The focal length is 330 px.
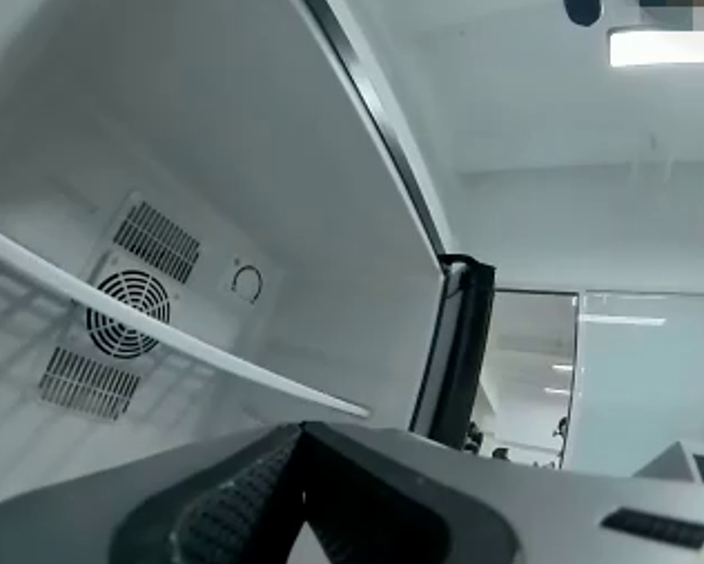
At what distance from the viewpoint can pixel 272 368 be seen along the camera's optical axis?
0.383m

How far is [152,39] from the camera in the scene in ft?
0.439

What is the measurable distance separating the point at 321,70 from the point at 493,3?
2227 mm

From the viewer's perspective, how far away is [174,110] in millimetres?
191

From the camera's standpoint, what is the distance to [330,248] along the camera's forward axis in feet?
1.143

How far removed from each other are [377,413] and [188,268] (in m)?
0.237

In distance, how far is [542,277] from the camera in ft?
8.721

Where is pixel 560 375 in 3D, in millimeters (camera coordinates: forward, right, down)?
(2635, 1739, 789)

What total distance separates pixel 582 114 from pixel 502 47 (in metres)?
0.845

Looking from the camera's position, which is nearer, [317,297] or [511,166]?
[317,297]

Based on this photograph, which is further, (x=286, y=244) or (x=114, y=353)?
(x=286, y=244)

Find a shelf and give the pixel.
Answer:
(88, 288)

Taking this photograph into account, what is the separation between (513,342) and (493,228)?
991 millimetres

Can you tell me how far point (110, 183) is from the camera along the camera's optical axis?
233mm

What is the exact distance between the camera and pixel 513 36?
1748 mm

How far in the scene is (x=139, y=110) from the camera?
0.647 ft

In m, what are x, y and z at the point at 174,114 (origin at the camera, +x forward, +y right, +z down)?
(0.196, -0.122, -0.117)

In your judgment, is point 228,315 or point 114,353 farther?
point 228,315
